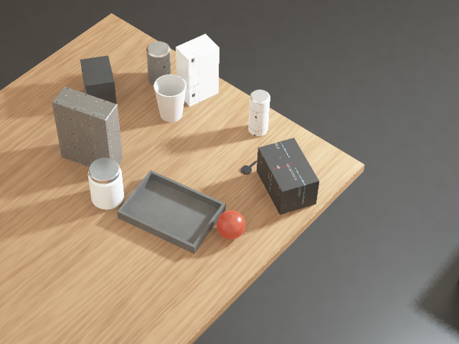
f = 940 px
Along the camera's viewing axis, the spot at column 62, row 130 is 2.4 meters out.
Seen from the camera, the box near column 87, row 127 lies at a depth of 2.4 meters.
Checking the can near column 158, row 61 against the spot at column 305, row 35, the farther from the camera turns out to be the spot at column 305, row 35.
